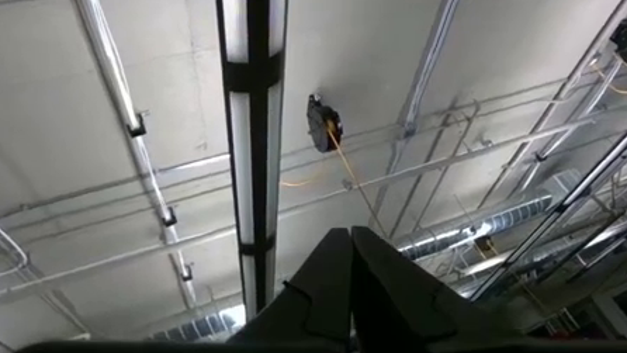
What's the camera's distance to the spot at x=516, y=120?
3.89 m
What's the camera's distance to the spot at x=263, y=82?
1.44 m
What's the camera's distance to the spot at x=274, y=191?
2.00 m
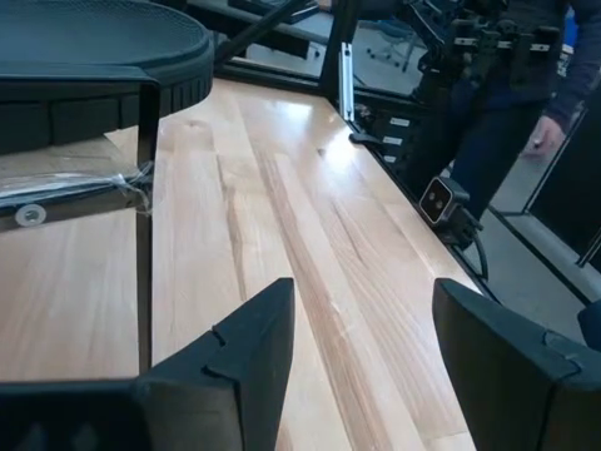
What's the camera's distance to the spot at x=535, y=201?
2.77 m
What's the camera's distance to the spot at x=314, y=122?
0.66 m
What's the camera's distance to the spot at x=542, y=353?
0.06 m
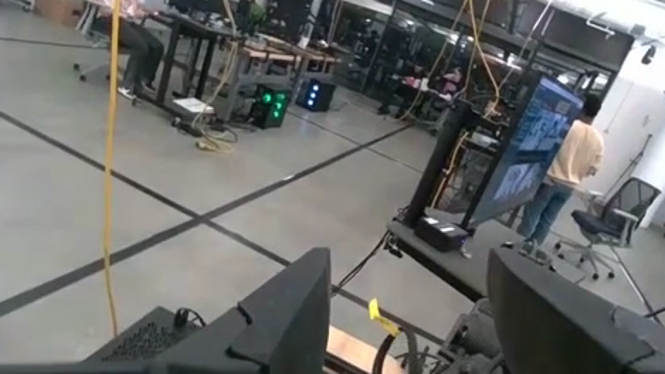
What's the camera's distance to the spot at x=314, y=162?
4.85 m
What's the camera's distance to the spot at x=254, y=77?
5.15 m
What's the camera's distance to the spot at x=644, y=146?
5.33 m
